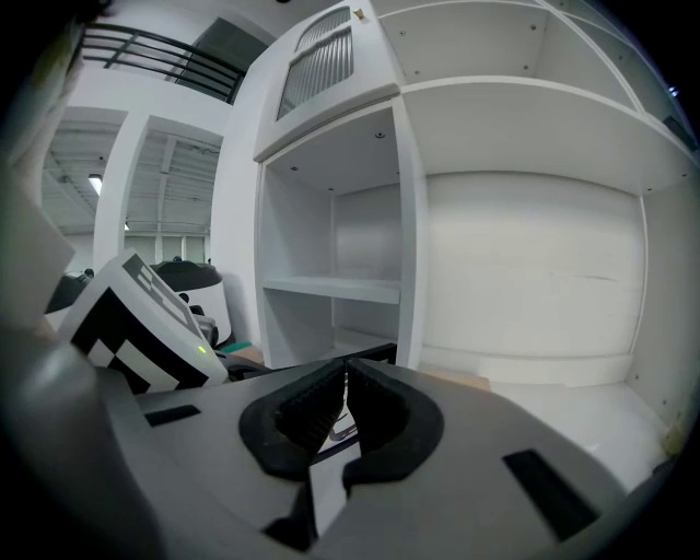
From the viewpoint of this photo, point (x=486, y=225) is 29.9 centimetres away.
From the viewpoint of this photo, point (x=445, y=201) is 34.0 centimetres away.
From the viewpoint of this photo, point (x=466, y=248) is 32.8 centimetres away.
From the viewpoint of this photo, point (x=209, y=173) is 180.7 centimetres away.
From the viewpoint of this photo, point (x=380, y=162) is 28.3 centimetres away.
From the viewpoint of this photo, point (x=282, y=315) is 33.8 centimetres away.
